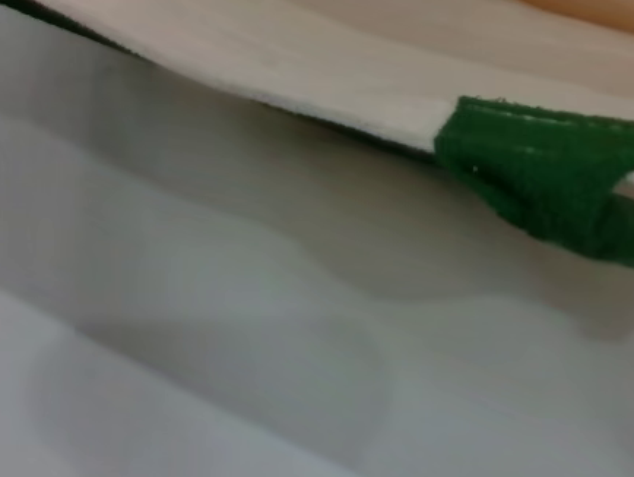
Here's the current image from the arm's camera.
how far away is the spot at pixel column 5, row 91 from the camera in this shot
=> approx. 31.9 cm
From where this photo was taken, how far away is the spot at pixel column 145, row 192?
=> approx. 29.4 cm
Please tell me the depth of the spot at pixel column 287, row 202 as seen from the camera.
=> approx. 29.6 cm
